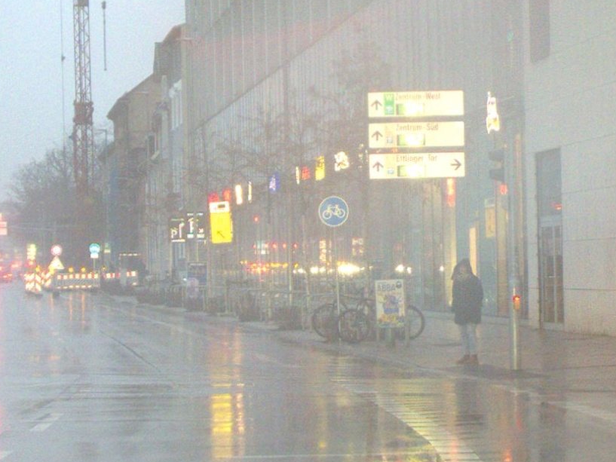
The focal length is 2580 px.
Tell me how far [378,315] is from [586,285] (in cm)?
472

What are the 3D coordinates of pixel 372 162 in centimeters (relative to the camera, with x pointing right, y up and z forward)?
(117, 126, 4747)

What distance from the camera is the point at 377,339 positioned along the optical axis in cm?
4743

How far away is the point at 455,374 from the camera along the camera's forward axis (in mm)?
47424

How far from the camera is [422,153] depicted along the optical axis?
156 feet

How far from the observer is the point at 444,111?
4748cm

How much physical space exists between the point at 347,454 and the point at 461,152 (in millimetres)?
7744

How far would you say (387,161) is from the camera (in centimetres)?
4724

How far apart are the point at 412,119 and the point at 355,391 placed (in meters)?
5.07

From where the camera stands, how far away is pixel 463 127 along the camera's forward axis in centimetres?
4745

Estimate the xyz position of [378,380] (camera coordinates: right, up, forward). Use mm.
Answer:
(1297, -2720, 47442)

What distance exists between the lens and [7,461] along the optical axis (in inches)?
692

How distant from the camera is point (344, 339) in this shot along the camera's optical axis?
156ft

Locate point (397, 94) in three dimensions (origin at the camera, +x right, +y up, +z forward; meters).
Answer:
(1.65, 2.49, 47.44)

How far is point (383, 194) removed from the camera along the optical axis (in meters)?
52.3
